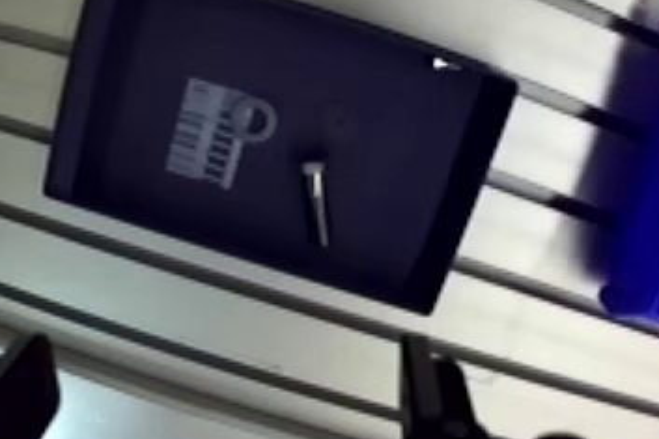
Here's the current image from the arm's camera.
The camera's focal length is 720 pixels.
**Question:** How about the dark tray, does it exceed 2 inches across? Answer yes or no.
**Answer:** yes

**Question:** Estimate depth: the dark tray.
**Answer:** approx. 13.3 inches

